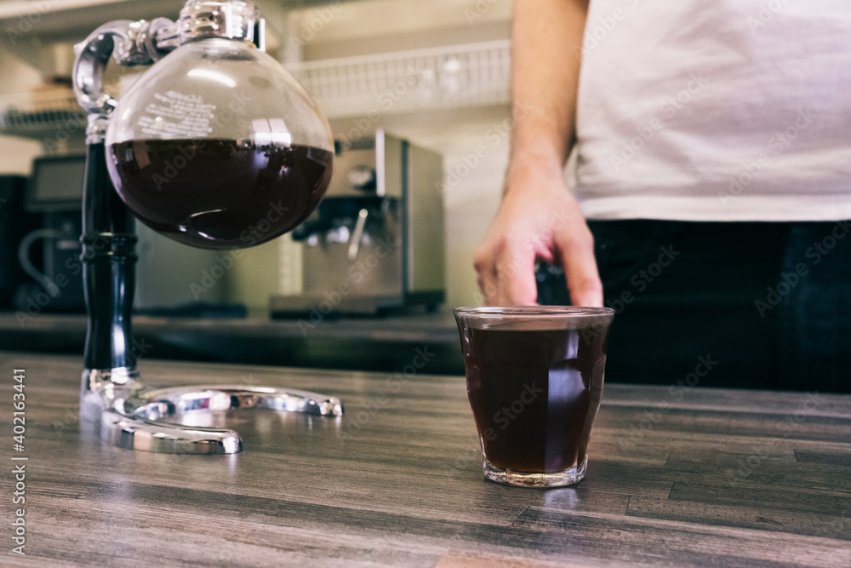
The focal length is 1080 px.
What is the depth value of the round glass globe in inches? 21.6 inches.
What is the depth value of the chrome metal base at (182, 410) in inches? 25.7 inches.
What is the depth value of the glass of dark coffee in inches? 19.7 inches.
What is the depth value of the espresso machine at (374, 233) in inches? 66.5 inches.
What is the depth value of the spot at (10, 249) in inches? 73.8 inches.
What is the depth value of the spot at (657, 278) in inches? 33.4 inches.
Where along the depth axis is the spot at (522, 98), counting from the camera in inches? 33.2 inches.
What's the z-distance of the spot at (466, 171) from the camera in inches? 73.4 inches.
